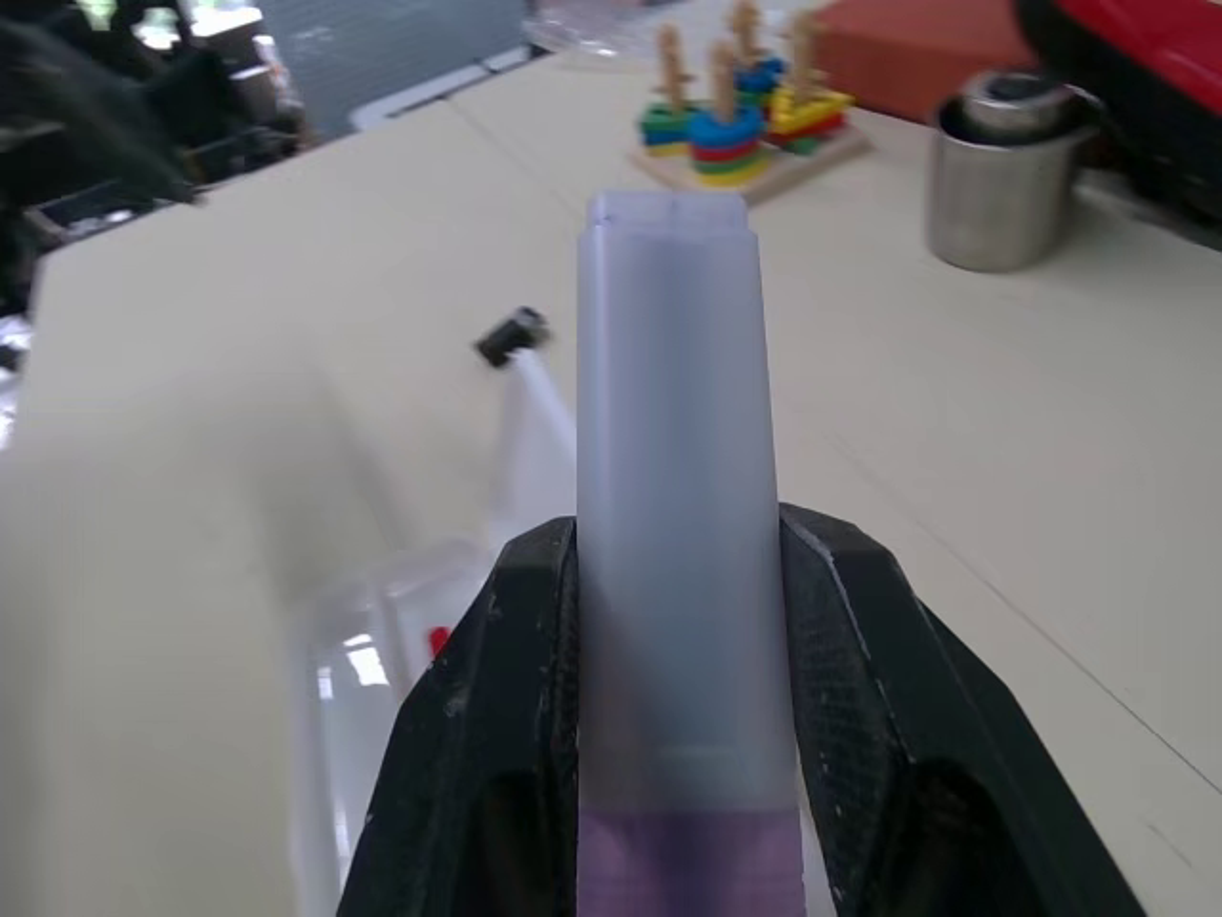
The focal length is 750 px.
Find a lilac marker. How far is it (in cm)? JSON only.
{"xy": [690, 831], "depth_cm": 8.1}
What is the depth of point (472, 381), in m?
0.415
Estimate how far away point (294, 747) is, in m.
0.277
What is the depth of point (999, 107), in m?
0.353
